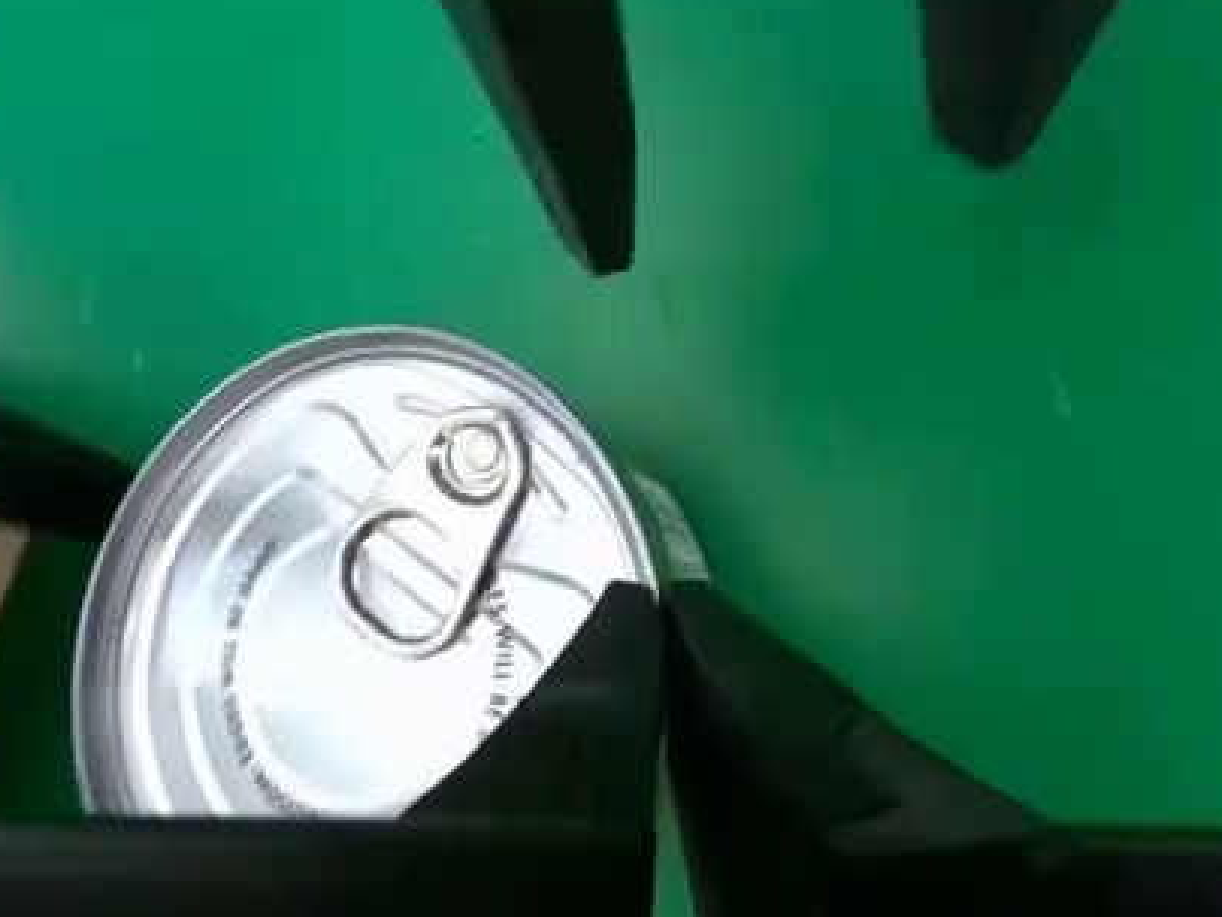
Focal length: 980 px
Before I go further, how long is the pull-tab, in centimetres? Leave out the unit. -> 3.1
